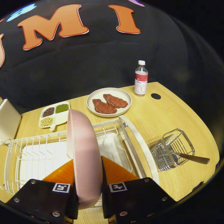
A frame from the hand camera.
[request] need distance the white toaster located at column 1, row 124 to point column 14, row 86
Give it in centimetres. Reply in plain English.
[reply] The distance from the white toaster located at column 1, row 124 to point column 14, row 86 is 33.7 cm.
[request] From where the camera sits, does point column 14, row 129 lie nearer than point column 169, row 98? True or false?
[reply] True
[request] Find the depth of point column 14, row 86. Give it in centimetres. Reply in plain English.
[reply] The image puts point column 14, row 86 at a depth of 38.8 cm.
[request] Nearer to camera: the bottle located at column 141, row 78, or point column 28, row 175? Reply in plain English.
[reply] Out of the bottle located at column 141, row 78 and point column 28, row 175, closest to the camera is point column 28, row 175.
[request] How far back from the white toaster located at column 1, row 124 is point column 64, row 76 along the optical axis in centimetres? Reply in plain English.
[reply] Point column 64, row 76 is farther from the camera than the white toaster located at column 1, row 124 by 25.7 cm.
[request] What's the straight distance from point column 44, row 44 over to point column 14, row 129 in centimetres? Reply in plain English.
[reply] Point column 44, row 44 and point column 14, row 129 sit about 50.6 cm from each other.
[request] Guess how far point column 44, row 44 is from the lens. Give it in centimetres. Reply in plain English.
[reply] Along the camera's viewing axis, point column 44, row 44 is 30.6 cm out.
